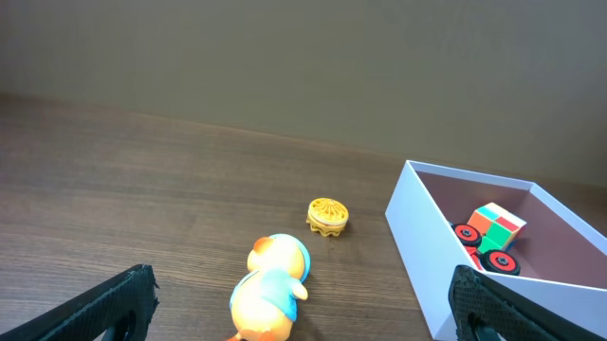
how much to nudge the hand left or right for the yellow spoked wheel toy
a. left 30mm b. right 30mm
b
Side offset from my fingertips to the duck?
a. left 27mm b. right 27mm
a
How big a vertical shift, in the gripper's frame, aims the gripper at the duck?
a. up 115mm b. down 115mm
b
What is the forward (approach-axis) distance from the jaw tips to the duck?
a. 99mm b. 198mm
a
